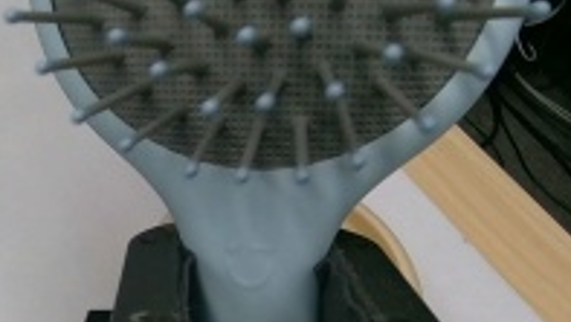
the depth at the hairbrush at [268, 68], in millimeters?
91 mm.
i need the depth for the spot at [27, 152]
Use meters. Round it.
0.34 m.
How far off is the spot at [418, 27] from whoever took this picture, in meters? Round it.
0.09 m.
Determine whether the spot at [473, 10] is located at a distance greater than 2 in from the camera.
Yes.
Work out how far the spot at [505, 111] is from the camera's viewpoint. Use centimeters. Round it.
170 cm.
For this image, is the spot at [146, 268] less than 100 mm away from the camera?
Yes.
